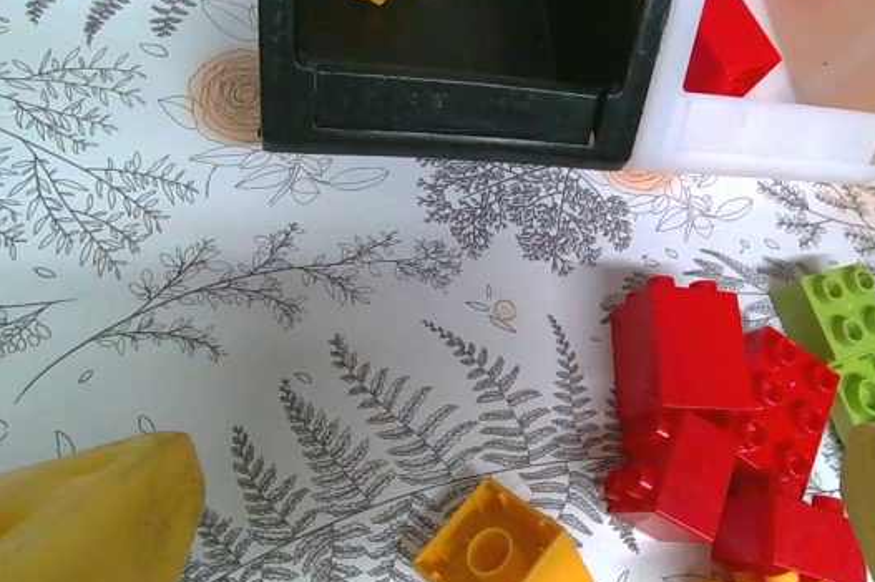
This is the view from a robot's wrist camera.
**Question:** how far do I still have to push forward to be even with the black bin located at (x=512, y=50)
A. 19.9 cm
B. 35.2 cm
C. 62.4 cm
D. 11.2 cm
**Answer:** A

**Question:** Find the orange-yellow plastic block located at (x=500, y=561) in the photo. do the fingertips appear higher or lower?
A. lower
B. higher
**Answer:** B

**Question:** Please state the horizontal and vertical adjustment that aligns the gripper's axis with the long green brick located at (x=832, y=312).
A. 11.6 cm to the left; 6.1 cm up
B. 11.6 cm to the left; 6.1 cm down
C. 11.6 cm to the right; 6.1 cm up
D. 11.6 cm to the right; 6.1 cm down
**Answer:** D

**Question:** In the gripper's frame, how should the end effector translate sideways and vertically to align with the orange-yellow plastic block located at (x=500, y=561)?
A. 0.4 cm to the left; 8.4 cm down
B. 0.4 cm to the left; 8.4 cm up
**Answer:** A

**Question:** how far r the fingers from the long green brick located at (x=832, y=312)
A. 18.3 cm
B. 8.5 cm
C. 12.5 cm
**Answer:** A

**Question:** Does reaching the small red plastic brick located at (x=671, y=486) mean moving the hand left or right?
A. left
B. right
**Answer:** B

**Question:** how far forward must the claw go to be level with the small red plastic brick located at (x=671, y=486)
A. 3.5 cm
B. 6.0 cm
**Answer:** B

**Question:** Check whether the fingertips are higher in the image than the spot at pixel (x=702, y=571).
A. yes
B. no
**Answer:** A

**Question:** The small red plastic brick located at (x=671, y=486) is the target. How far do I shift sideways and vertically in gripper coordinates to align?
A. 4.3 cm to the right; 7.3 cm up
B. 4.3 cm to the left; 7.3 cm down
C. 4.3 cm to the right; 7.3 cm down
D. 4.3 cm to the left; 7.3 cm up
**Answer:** C

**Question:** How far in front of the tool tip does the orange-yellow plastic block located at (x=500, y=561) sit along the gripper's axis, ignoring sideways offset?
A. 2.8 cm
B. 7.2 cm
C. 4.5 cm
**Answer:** C

